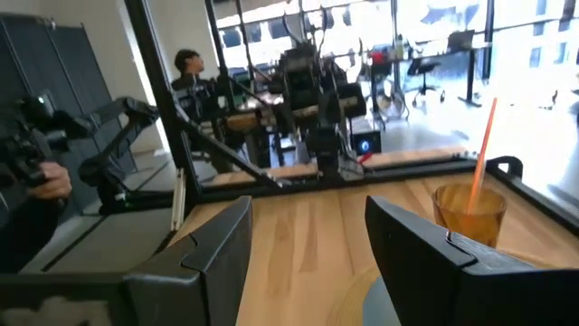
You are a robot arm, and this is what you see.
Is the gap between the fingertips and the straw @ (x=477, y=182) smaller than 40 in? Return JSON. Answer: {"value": true}
